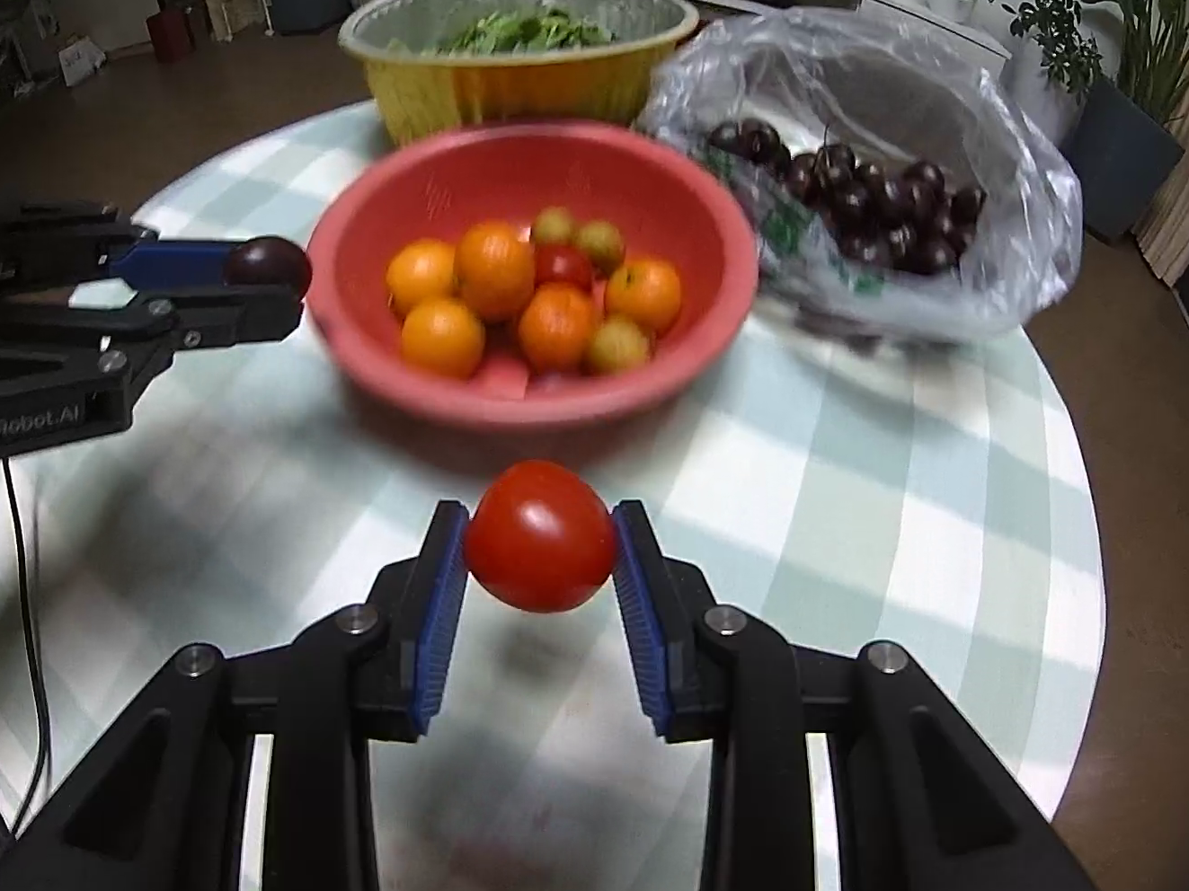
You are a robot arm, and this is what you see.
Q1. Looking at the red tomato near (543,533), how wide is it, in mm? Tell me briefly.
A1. Edge to edge, the red tomato near (543,533) spans 31 millimeters.

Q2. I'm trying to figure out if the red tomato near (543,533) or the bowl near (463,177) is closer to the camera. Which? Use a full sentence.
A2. Between the bowl near (463,177) and the red tomato near (543,533), the nearer to the camera turns out to be the red tomato.

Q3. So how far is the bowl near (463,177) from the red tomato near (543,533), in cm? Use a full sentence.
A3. The 3D distance between the bowl near (463,177) and the red tomato near (543,533) comes to 23.6 centimeters.

